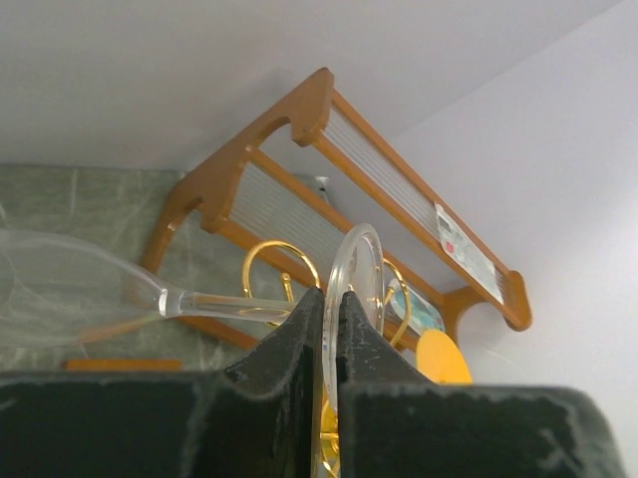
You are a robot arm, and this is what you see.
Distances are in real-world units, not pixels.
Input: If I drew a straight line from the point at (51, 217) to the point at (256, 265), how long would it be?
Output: 0.28 meters
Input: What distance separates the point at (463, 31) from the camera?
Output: 0.57 meters
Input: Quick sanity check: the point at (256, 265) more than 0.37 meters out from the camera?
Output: yep
